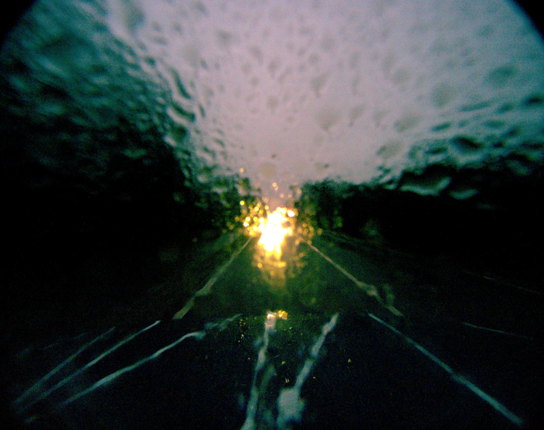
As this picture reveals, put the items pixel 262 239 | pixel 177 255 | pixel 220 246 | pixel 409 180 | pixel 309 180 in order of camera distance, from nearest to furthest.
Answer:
pixel 177 255, pixel 220 246, pixel 262 239, pixel 409 180, pixel 309 180

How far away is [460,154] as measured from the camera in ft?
153

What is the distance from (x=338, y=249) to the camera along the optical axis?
936 cm

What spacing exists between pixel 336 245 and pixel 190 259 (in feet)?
24.3

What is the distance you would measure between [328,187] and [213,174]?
4073cm

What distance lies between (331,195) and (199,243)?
2030 inches

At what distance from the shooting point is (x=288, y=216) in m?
60.8

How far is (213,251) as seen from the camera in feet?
33.6

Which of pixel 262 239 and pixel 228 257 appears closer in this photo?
pixel 228 257

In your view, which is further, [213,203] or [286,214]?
[286,214]

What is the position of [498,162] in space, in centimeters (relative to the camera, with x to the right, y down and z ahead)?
(2089, -504, 1770)

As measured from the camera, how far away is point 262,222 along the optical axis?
1761 inches

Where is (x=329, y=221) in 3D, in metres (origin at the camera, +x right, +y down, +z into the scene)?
(9.39, 0.69, 31.77)

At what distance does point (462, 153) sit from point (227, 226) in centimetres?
5779

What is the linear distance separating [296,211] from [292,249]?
5180cm

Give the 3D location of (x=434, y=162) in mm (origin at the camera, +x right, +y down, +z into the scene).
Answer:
(36011, -12072, 42578)

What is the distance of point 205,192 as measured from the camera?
92.5 feet

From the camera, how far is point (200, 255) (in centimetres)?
937

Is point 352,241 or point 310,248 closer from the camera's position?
point 310,248

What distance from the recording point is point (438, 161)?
139 feet

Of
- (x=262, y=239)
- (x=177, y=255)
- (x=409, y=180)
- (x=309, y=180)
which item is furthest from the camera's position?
(x=309, y=180)

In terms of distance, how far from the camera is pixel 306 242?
38.5 feet

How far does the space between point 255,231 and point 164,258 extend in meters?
12.0
